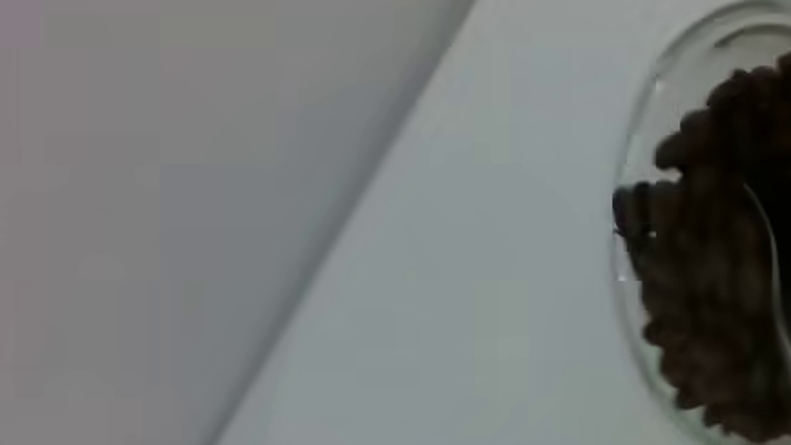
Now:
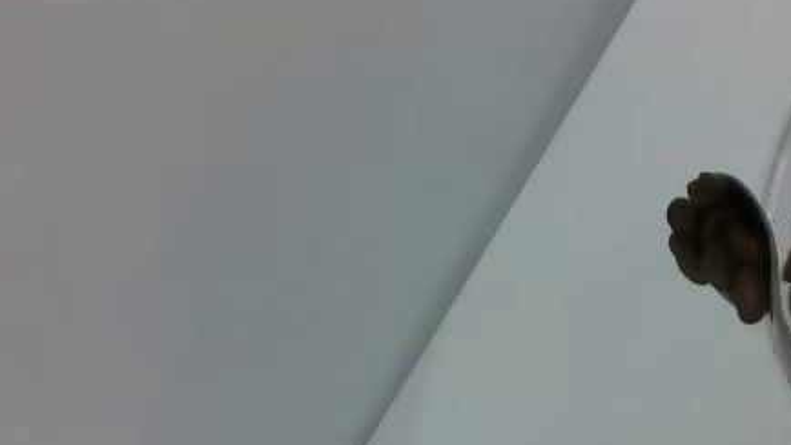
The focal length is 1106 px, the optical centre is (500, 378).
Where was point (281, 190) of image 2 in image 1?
[112, 173]
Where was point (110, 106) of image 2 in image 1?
out of view
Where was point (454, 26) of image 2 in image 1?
[298, 1]
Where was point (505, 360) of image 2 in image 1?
[360, 356]
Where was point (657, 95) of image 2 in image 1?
[511, 81]
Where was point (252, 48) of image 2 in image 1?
[73, 16]
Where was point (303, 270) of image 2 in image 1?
[140, 260]
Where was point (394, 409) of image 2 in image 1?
[245, 408]
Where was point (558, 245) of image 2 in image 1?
[413, 236]
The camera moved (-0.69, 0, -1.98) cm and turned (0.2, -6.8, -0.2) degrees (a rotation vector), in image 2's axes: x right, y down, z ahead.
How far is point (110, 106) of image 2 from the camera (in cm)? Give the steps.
Same point in image 1: out of view, so can't triangulate
Estimated depth ≈ 46.6 cm
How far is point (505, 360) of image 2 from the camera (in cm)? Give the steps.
Same point in image 1: (360, 356)
Lens distortion: small
Corrected for the turn = (360, 356) rotated by (-0.2, 6.8, 0.2) degrees = (492, 360)
Shift in x = 492 − 505 = -13 px
Pixels from centre = 492 − 500 = -8 px
Depth = (focal length × move right − pixels from centre × move ahead) / shift = (1106 × (-0.69) − (-8) × (-1.98)) / (-13) = (-763.14 − 15.84) / (-13) = -778.98 / (-13) = 59.9 cm
